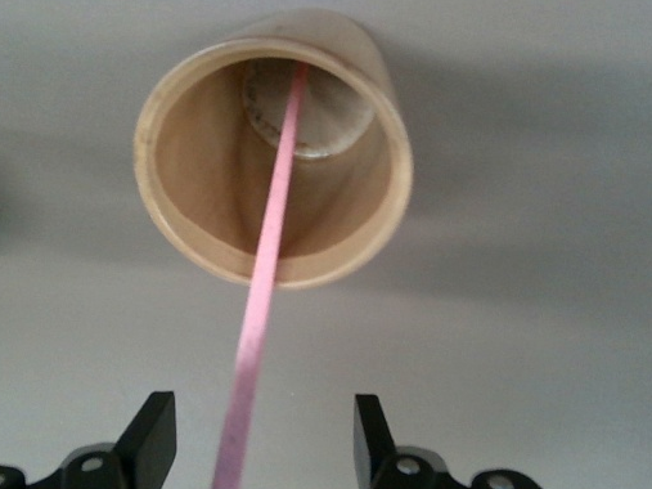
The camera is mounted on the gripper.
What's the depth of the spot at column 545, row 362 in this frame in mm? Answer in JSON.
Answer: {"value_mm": 333}
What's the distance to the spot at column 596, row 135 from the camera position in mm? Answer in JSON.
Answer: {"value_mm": 260}
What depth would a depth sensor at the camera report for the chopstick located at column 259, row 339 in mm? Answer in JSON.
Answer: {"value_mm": 151}
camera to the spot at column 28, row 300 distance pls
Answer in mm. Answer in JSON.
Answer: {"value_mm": 335}
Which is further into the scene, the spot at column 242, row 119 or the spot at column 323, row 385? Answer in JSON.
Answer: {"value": "spot at column 323, row 385"}
